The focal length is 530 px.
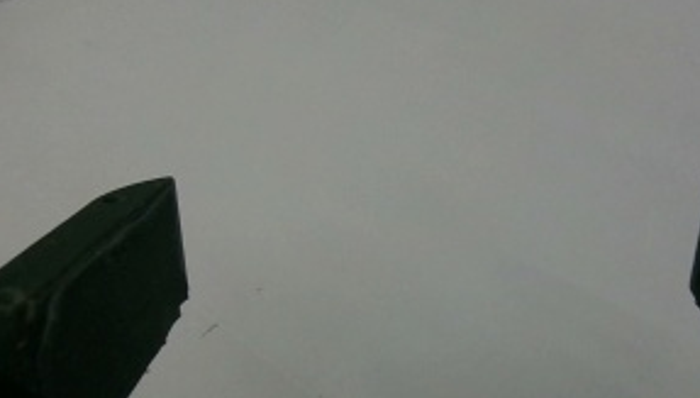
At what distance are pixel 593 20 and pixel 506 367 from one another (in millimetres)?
214

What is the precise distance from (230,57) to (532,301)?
0.636ft

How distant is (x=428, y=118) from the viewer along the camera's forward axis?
0.765 feet

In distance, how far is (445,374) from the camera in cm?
15.5

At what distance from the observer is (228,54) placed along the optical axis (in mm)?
279

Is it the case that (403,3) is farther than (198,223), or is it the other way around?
(403,3)

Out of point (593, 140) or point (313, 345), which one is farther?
point (593, 140)

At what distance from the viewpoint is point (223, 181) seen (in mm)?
215

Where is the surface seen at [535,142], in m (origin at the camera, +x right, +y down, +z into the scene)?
(0.079, -0.024, 0.218)

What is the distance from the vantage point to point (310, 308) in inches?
6.85

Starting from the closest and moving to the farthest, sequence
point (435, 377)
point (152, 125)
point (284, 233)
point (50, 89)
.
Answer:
point (435, 377)
point (284, 233)
point (152, 125)
point (50, 89)

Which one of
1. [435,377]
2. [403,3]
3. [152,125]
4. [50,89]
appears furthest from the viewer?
[403,3]

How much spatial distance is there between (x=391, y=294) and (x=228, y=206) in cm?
7.3

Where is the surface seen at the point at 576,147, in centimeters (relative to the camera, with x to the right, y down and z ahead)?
(9.5, -2.1, 21.5)

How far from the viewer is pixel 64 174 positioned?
0.737 ft

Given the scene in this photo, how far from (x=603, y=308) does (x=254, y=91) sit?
178 mm

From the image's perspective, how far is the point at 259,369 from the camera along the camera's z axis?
162 mm

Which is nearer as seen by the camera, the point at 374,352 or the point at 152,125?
the point at 374,352

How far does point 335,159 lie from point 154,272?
137 mm

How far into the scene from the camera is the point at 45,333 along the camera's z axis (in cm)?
6.3

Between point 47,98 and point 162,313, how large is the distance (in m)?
0.216

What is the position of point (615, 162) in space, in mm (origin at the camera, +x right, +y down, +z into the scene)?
(108, -15, 207)

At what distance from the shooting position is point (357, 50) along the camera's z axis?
275 mm
